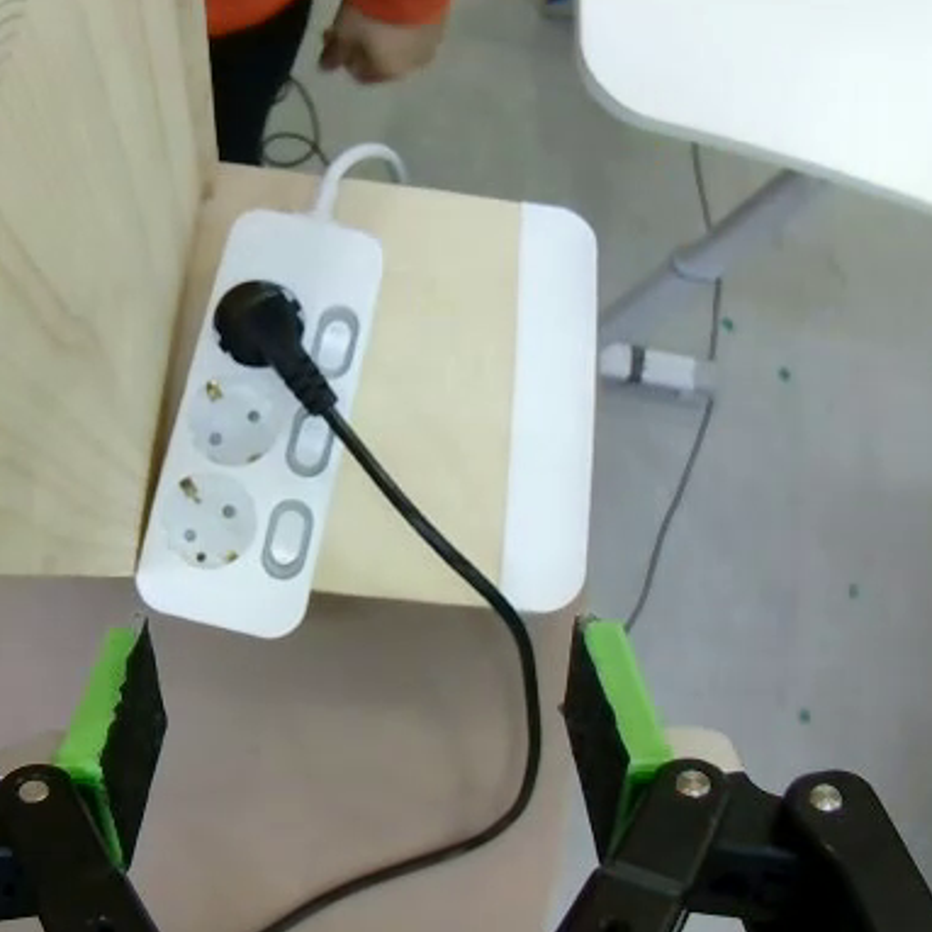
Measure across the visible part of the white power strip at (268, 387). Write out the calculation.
Real span ≈ 17.5 cm
Edge pixels: (213, 625), (309, 217)
Span in pixels = sqrt((309 - 213)^2 + (625 - 217)^2) = 419 px
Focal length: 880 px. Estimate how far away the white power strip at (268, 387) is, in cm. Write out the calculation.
Distance from the camera = focal length * real span / span in pixels = 880 * 17.5 / 419 = 36.8 cm
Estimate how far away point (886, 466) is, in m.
1.457
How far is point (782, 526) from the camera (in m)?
1.411
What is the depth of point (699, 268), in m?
0.961
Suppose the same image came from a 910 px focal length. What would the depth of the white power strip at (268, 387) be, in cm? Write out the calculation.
Distance from the camera = focal length * real span / span in pixels = 910 * 17.5 / 419 = 38.0 cm
